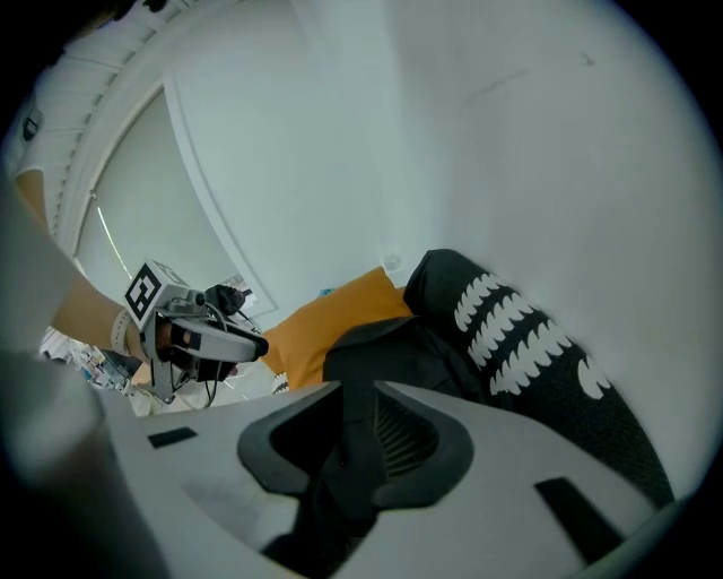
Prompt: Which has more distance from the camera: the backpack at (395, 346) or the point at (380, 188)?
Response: The point at (380, 188) is the more distant one.

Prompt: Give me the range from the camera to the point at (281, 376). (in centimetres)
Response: Roughly 43.4cm from the viewpoint.

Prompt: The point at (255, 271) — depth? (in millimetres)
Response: Roughly 1038mm from the viewpoint.

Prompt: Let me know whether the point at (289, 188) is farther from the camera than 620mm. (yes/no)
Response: Yes

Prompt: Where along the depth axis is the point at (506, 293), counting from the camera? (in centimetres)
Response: The depth is 20.4cm.

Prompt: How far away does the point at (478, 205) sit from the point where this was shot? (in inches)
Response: 8.8in.

